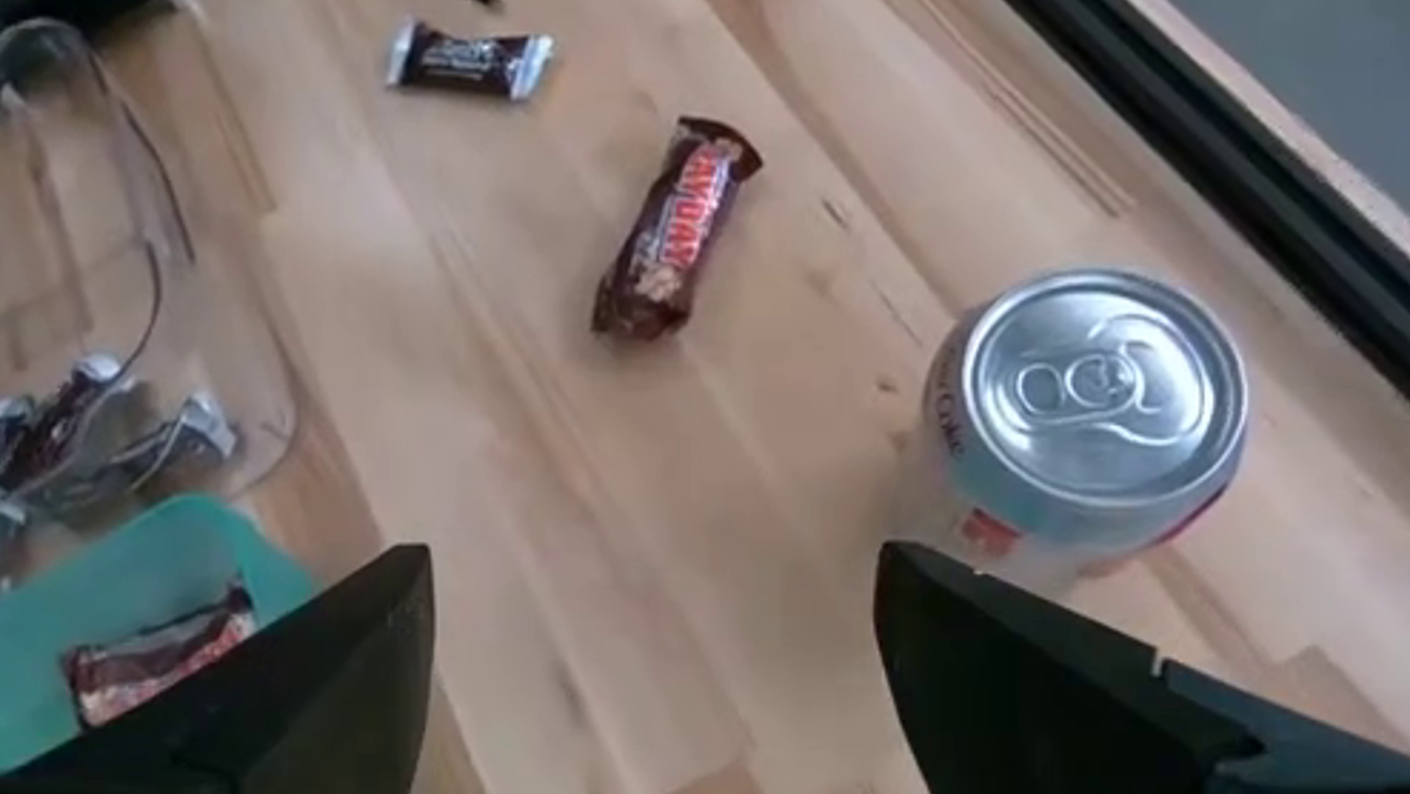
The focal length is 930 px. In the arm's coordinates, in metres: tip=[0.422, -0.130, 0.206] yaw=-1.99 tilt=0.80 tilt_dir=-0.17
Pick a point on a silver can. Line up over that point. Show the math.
Silver can: pixel (1071, 452)
Where the gripper would land: (773, 732)
Offset right in the image ≈ 0.071 m
Offset up in the image ≈ 0.043 m
Image right, in the arm's axes = (cos(yaw), sin(yaw)) = (cos(-1.99), sin(-1.99)) = (-0.407, -0.913)
Image up, in the arm's axes = (-sin(yaw), cos(yaw)) = (0.913, -0.407)
Move = offset right · image right + offset up · image up = 0.071 · (-0.407, -0.913) + 0.043 · (0.913, -0.407) = (0.010, -0.082) m
Goal = tip + move = (0.422, -0.130) + (0.010, -0.082) = (0.432, -0.212) m
Length of the move = √(0.010² + (-0.082)²) = 0.083 m
Lined up before the move (within 0.02 m)? 0.083 ≥ 0.02, so no
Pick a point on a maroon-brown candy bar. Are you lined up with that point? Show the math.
Maroon-brown candy bar: pixel (712, 161)
Where the gripper would land: (773, 732)
Offset right in the image ≈ -0.005 m
Offset up in the image ≈ 0.206 m
Image right, in the arm's axes = (cos(yaw), sin(yaw)) = (cos(-1.99), sin(-1.99)) = (-0.407, -0.913)
Image up, in the arm's axes = (-sin(yaw), cos(yaw)) = (0.913, -0.407)
Move = offset right · image right + offset up · image up = -0.005 · (-0.407, -0.913) + 0.206 · (0.913, -0.407) = (0.190, -0.079) m
Goal = tip + move = (0.422, -0.130) + (0.190, -0.079) = (0.612, -0.209) m
Length of the move = √(0.190² + (-0.079)²) = 0.206 m
Lined up (within 0.02 m)? 0.206 ≥ 0.02, so no
